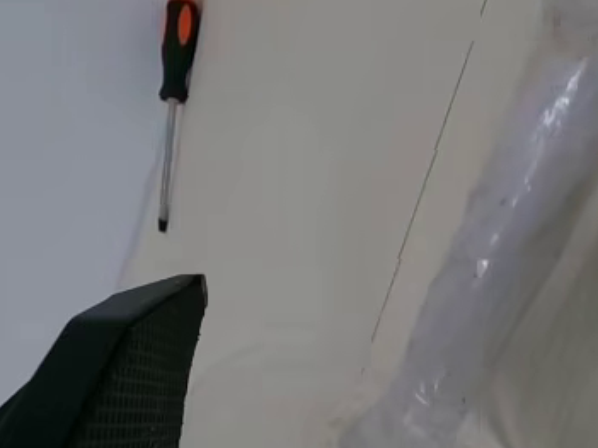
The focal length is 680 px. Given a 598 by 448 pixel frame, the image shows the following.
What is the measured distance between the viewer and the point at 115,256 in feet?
2.05

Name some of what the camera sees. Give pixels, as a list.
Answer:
- wine glass (542, 166)

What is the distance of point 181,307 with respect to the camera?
9.2 centimetres

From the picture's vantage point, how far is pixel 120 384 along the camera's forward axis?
0.07 meters

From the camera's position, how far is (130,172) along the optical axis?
0.60 m

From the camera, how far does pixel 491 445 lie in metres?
0.13

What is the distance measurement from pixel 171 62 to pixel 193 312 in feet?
1.50

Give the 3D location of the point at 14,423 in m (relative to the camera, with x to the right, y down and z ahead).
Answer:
(-0.026, 0.018, 0.063)

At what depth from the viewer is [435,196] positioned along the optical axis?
0.627 feet

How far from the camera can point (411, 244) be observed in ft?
0.66

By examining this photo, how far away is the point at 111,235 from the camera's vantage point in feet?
2.03

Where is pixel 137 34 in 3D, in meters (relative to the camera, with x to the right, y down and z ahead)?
(-0.132, -0.156, 0.565)
